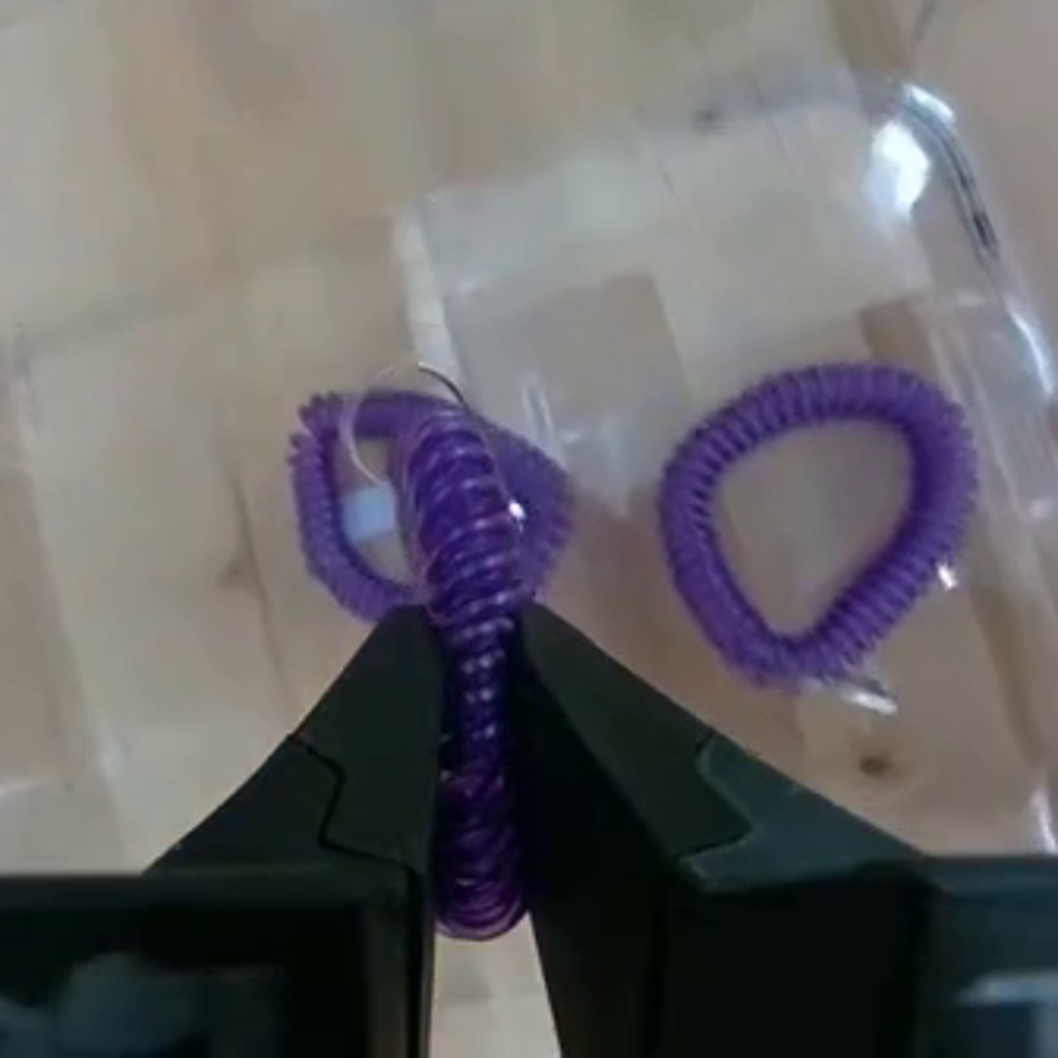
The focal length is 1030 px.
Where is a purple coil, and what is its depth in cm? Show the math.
Location: (858, 392)
Opposite edges: (703, 632), (925, 383)
Span in pixels = √((925 − 703)² + (632 − 383)²) = 334 px
Physical span ≈ 5.6 cm
Distance from the camera = focal length × physical span / span in pixels = 1030 × 5.6 / 334 = 17.3 cm
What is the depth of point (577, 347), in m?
0.190
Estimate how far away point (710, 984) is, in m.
0.056
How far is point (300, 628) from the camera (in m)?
0.203
